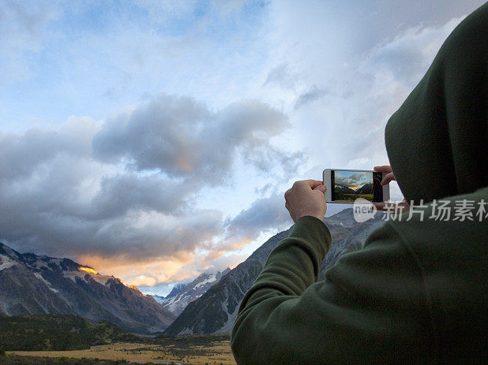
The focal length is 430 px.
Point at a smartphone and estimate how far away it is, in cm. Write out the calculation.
Location: (354, 185)
Opposite edges: (324, 182), (389, 188)
Size in the image = √((389 - 324)² + (188 - 182)²) = 65 px
Physical size ≈ 13.5 cm
Depth = focal length × physical size / size in the image = 430 × 13.5 / 65 = 89.3 cm
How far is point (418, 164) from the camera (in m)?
0.747
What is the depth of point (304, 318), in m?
0.721
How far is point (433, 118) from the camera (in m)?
0.741
